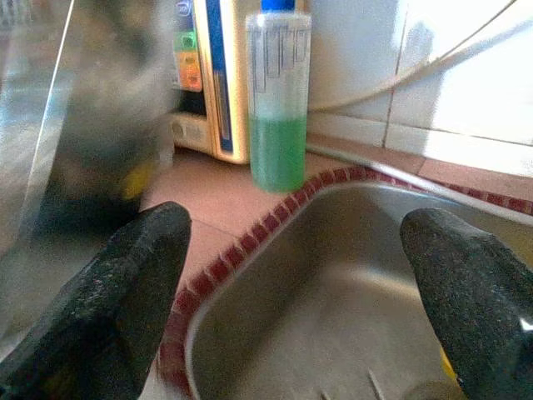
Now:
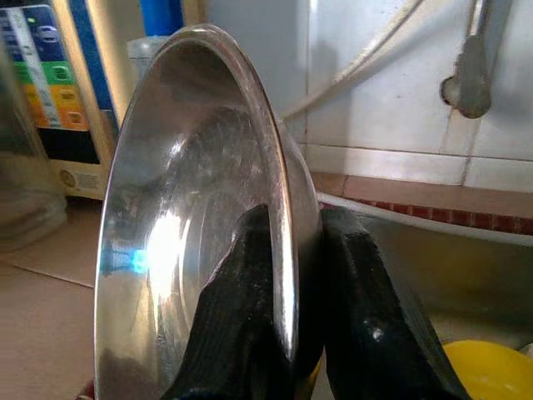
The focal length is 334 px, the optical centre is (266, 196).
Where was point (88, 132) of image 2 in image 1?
[201, 92]
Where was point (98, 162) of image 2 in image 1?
[206, 118]
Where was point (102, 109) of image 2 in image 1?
[216, 73]
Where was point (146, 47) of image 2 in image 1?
[262, 21]
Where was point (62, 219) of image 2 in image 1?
[169, 164]
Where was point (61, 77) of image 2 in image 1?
[187, 45]
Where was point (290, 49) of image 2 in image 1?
[385, 29]
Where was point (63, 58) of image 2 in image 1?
[191, 29]
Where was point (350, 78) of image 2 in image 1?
[442, 61]
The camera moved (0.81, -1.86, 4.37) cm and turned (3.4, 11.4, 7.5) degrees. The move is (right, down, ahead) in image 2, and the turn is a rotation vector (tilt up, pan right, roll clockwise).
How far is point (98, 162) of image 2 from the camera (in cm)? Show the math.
Match in image 1: (206, 118)
Lens distortion: small
With the camera's turn undone = (206, 118) rotated by (-3.4, -11.4, -7.5) degrees = (126, 148)
Disparity in x = 126 - 98 = 28 px
Pixels from centre = 126 - 266 = -140 px
Depth = (focal length * move right - pixels from centre * move ahead) / disparity = (334 * 0.81 - (-140) * 4.37) / 28 = (270.54 - (-611.8)) / 28 = 882.34 / 28 = 31.5 cm
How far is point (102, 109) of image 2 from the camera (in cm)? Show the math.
Match in image 1: (216, 73)
Lens distortion: small
With the camera's turn undone = (216, 73) rotated by (-3.4, -11.4, -7.5) degrees = (132, 101)
Disparity in x = 132 - 102 = 30 px
Pixels from centre = 132 - 266 = -134 px
Depth = (focal length * move right - pixels from centre * move ahead) / disparity = (334 * 0.81 - (-134) * 4.37) / 30 = (270.54 - (-585.58)) / 30 = 856.12 / 30 = 28.5 cm
